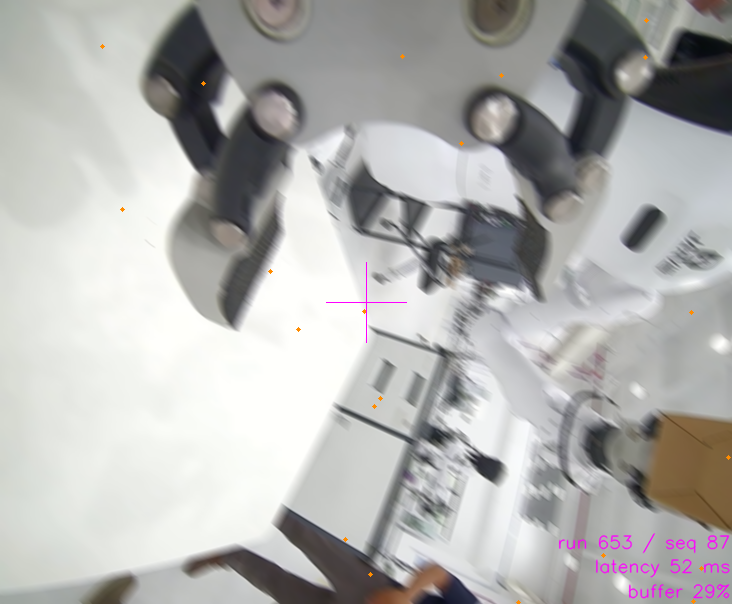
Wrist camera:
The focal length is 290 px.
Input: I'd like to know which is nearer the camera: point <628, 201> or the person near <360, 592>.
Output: Point <628, 201>.
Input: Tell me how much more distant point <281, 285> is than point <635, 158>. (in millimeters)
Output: 158 millimeters.
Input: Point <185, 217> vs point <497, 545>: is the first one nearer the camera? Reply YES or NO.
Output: YES.
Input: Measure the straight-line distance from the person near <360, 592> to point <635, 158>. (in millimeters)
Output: 1605 millimeters.
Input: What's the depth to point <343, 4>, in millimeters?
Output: 46 millimeters.
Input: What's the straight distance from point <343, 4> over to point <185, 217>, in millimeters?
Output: 63 millimeters.
